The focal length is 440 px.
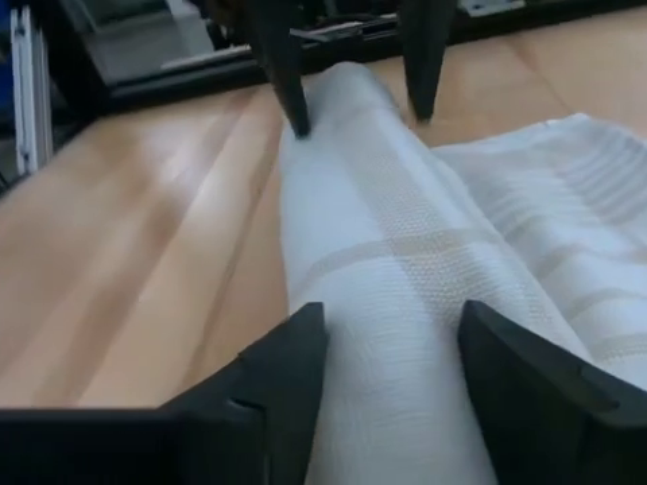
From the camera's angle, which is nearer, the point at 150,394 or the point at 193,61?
the point at 150,394

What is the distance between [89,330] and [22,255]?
0.240 ft

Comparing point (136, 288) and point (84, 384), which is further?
point (136, 288)

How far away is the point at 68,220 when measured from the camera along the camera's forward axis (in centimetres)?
20.5

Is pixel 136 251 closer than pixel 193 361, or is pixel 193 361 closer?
pixel 193 361

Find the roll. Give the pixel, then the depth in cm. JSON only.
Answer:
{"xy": [388, 352], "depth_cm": 9.2}

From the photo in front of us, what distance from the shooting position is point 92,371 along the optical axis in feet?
0.440

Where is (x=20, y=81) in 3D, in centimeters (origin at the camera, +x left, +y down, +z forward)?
(25.2, -13.5, 38.2)

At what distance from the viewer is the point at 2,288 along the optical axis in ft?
0.587

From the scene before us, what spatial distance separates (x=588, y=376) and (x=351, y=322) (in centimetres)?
4.9

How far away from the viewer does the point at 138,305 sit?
0.150 metres

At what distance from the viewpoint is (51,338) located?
0.488 feet

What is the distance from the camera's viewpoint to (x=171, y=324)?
14.0cm

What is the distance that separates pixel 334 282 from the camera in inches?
4.26

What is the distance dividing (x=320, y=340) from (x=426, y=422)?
0.089 feet

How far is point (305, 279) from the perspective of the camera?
0.378ft

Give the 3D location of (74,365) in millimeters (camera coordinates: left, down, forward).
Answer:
(75, 38, 138)

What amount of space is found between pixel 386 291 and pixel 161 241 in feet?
0.346
